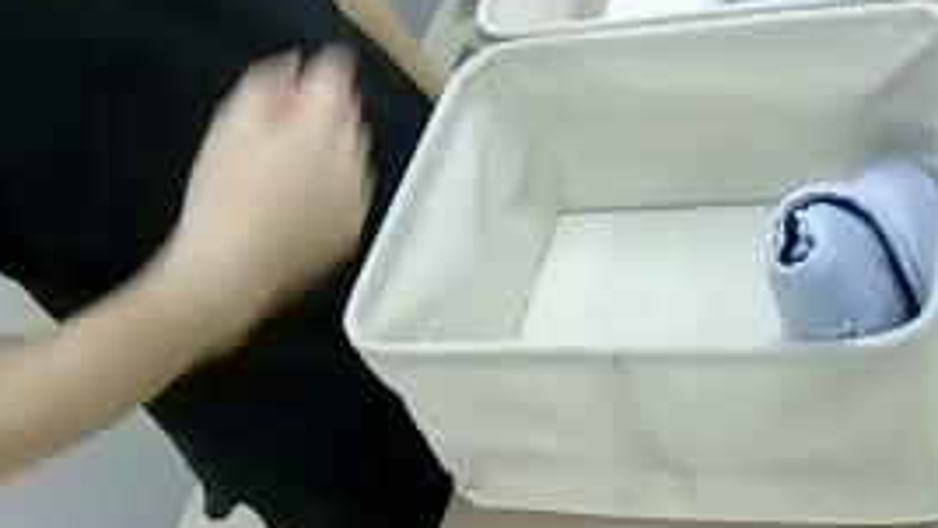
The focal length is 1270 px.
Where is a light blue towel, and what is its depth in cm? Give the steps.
Pixel: (855, 246)
Edge pixels: (855, 180), (855, 337)
Apparent size = 337 − 180 = 157 px
Real size ≈ 6.3 cm
Distance from the camera = focal length × real size / apparent size = 1270 × 6.3 / 157 = 51.0 cm
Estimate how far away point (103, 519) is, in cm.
202.8
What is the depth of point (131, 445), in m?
2.123
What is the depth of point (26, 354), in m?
0.604
